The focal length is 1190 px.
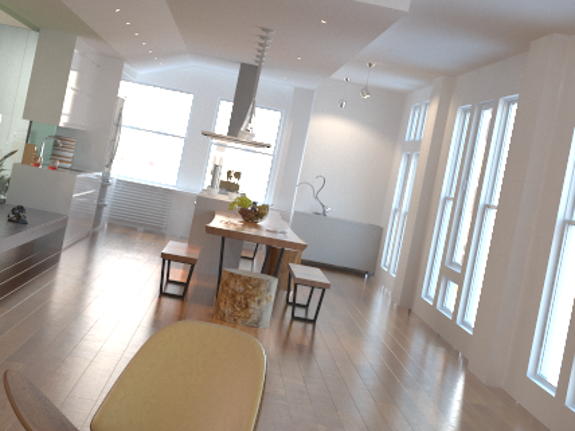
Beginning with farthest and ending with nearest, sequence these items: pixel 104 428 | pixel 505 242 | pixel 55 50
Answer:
pixel 55 50 → pixel 505 242 → pixel 104 428

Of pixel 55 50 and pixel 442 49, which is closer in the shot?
pixel 442 49

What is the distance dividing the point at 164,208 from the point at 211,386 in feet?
45.8

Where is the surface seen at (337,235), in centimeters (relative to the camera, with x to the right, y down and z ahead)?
(73, 29, 1712)

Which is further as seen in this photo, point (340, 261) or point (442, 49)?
point (340, 261)

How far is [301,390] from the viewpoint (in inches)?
290

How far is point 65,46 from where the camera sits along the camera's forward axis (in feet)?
41.8

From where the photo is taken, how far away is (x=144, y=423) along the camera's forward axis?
4038 mm

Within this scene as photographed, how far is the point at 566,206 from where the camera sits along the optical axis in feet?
27.2

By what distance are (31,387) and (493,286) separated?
5.92 metres

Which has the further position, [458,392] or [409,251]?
[409,251]

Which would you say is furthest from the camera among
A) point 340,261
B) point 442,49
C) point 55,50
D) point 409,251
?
point 340,261

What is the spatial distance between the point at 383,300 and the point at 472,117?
2.92m

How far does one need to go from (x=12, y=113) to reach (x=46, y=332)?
5.04 metres

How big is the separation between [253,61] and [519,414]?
25.2ft

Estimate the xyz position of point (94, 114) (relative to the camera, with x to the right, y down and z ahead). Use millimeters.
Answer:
(-2447, -1287, 15260)

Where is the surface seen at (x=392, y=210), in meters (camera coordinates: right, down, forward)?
(1.48, -0.08, 16.65)

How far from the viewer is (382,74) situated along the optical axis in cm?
1500

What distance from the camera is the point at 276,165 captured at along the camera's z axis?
59.1ft

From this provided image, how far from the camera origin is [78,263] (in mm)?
11816

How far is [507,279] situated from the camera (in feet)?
29.3

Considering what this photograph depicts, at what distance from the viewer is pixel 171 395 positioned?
4085 mm

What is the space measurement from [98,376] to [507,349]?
3565 millimetres
